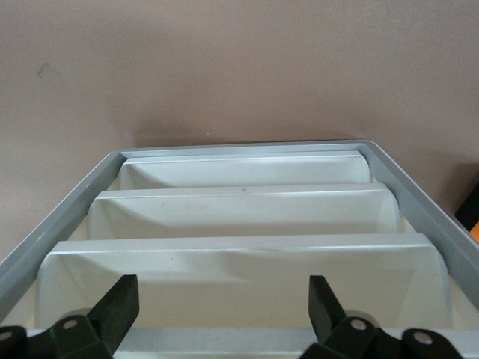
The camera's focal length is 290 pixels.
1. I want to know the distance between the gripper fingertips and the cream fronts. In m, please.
0.028 metres.
